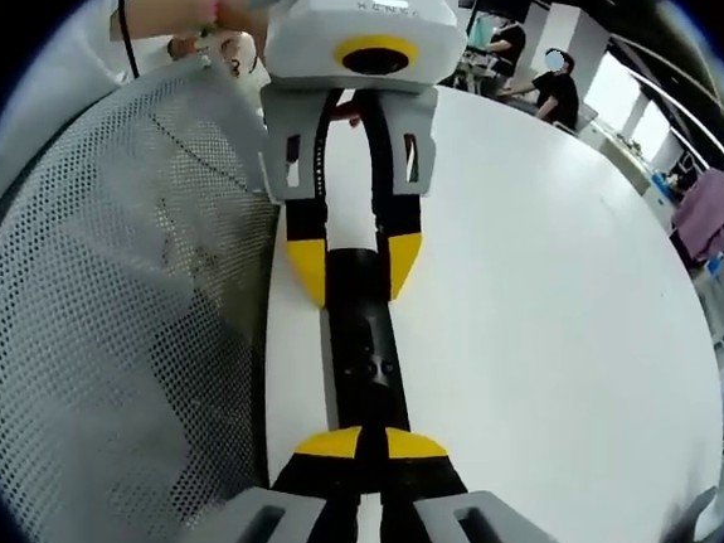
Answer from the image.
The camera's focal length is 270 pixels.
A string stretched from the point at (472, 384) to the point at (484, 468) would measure 56 mm.
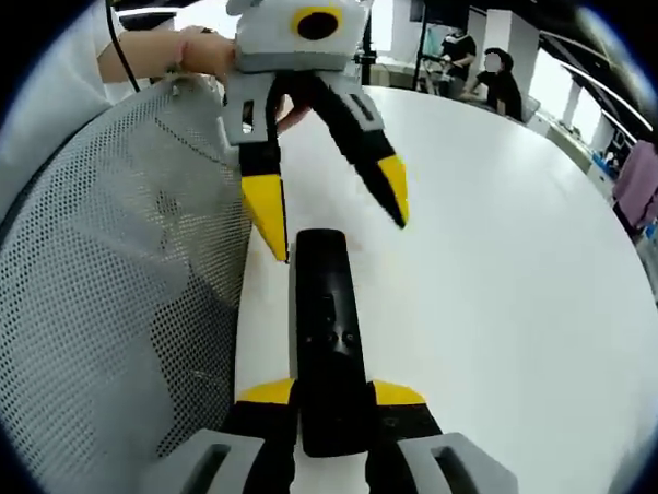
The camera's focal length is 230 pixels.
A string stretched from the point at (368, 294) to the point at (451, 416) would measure 103 mm.
